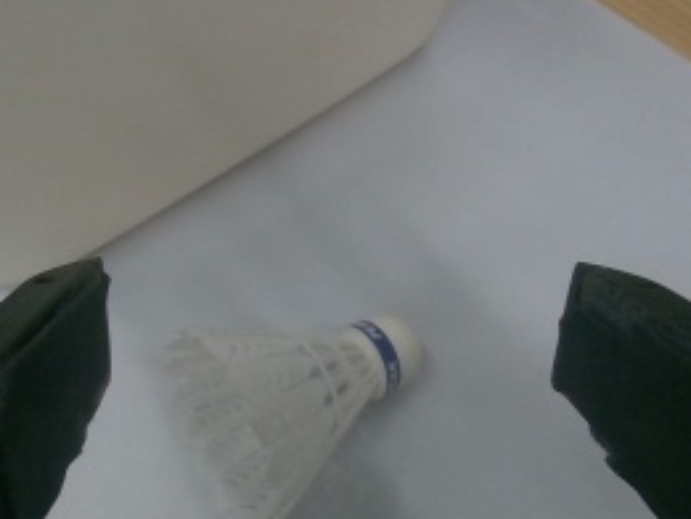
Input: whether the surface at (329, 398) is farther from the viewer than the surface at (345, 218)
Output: no
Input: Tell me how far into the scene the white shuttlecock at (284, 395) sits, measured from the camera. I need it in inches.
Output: approximately 6 inches
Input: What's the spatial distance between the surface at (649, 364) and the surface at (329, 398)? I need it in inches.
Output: approximately 4 inches
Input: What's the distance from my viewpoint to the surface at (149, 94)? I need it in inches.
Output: approximately 6 inches
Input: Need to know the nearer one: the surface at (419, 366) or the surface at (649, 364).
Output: the surface at (649, 364)
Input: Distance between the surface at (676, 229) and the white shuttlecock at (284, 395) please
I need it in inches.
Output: approximately 8 inches
